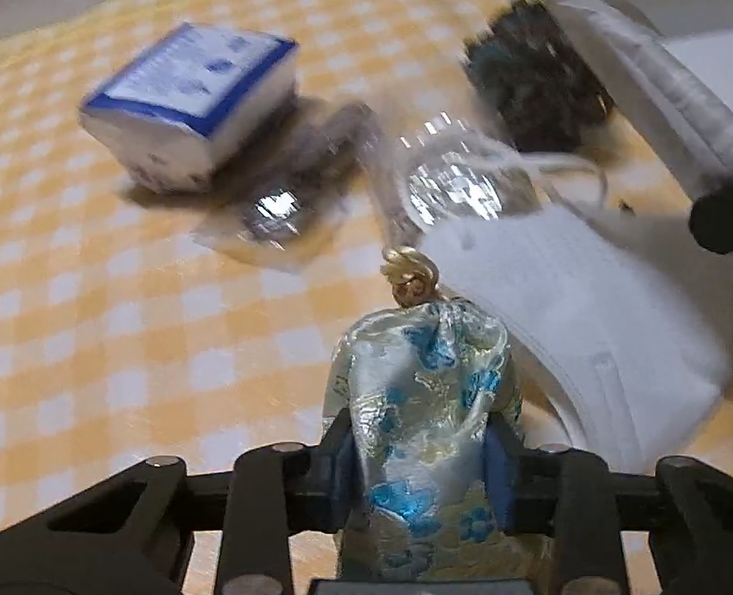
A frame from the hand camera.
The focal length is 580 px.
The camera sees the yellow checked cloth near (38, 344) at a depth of 252 millimetres.
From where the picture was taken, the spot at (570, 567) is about 64 millimetres away.
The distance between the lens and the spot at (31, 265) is 288 millimetres.
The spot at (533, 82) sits 275 millimetres from the camera.
